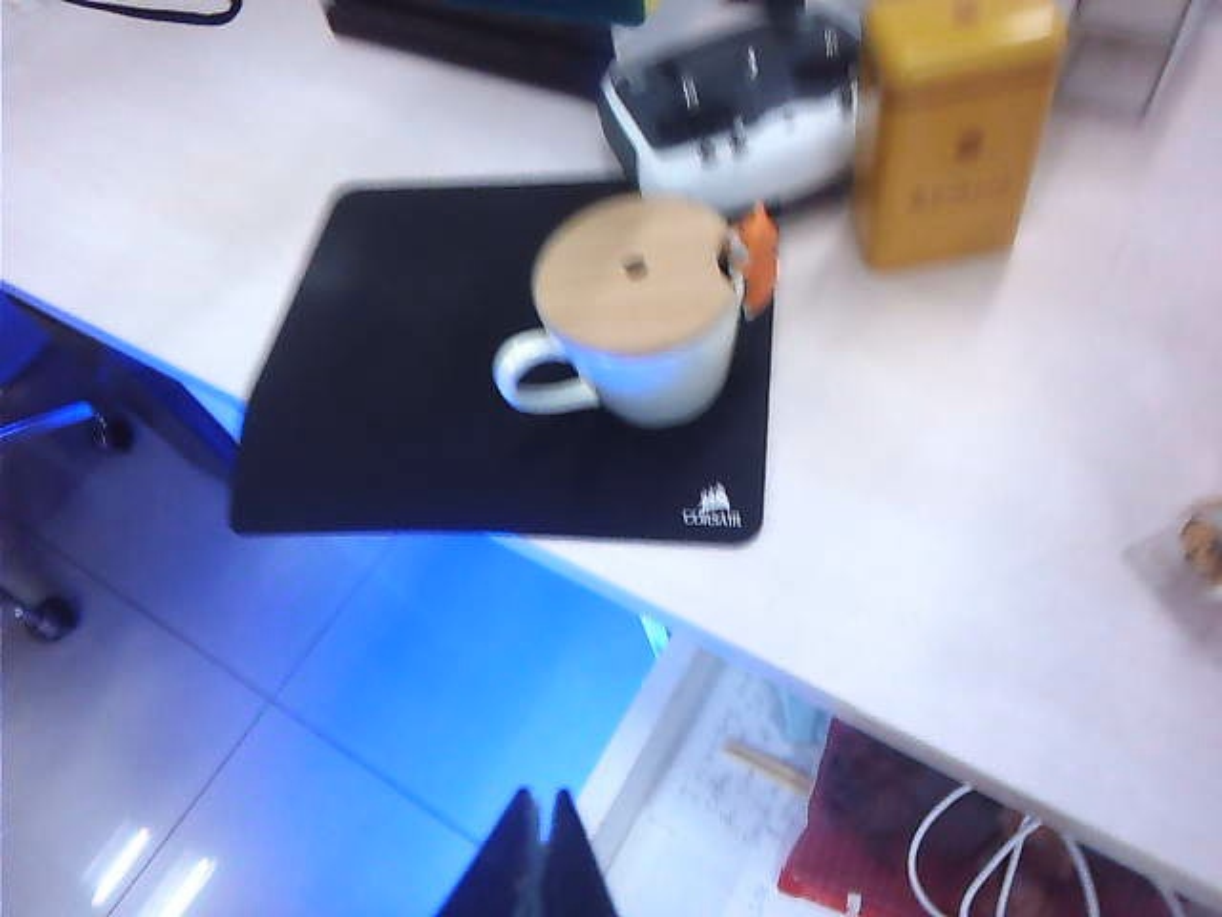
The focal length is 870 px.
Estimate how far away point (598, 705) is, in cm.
117.5
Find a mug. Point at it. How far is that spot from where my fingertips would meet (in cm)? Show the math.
Where the fingertips would meet: at (540, 793), depth ≈ 9.6 cm
Mug: at (638, 306), depth ≈ 41.4 cm
Forward = object depth − fingertip depth = 41.4 − 9.6 = 31.8 cm
Right of the fingertips ≈ 1.7 cm
Down from the fingertips ≈ -10.8 cm
Total distance = √(forward² + right² + down²) = √(31.8² + 1.7² + (-10.8)²) = 33.6 cm
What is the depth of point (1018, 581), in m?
0.401
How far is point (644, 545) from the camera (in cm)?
44.3
